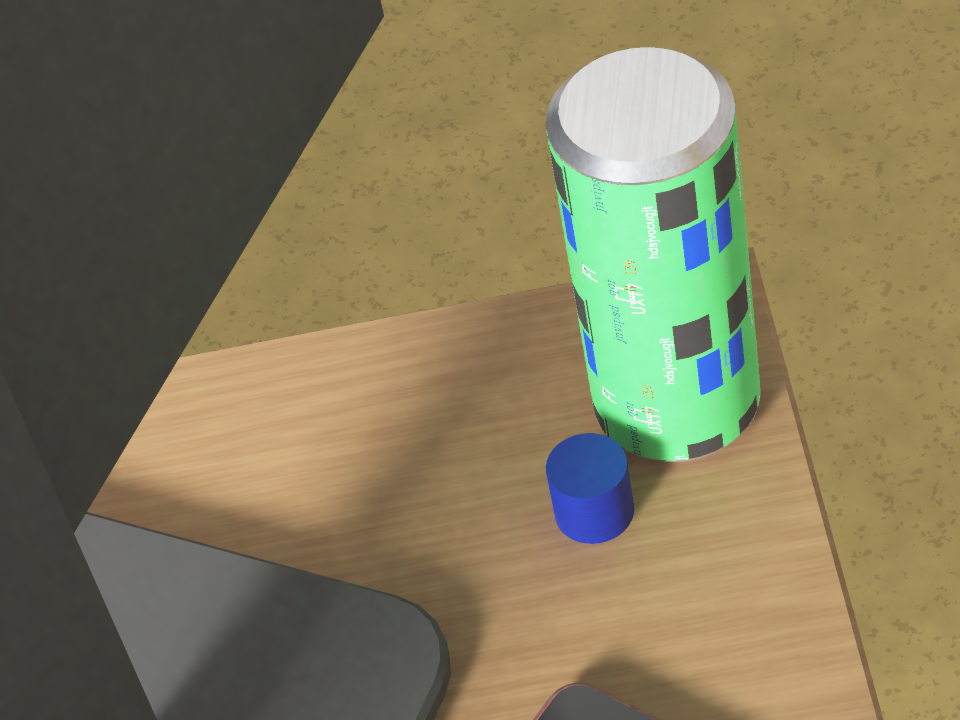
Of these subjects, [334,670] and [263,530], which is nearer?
[334,670]

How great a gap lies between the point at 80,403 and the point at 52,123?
0.08 m

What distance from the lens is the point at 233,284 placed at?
6.968ft

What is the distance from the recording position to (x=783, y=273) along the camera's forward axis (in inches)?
80.59

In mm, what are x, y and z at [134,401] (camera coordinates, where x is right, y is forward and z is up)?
(-96, 705, -11)

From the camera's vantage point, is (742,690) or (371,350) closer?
(742,690)

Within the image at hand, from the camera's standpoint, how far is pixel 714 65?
2.21 meters

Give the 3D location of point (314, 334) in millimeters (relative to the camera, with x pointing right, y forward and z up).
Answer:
(-55, 851, 9)

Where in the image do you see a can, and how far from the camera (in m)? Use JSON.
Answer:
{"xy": [658, 250], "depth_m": 0.716}

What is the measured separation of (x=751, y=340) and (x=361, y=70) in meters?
1.53

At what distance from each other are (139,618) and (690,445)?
17.6 cm

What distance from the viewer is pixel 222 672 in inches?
29.81

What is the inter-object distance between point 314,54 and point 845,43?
4.913 feet

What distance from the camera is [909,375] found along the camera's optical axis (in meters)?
1.96

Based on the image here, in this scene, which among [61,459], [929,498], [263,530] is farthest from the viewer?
[929,498]

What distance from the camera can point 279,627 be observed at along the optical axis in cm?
76.5

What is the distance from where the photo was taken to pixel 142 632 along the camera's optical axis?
2.528 ft

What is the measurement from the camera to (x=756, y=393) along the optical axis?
2.604 ft
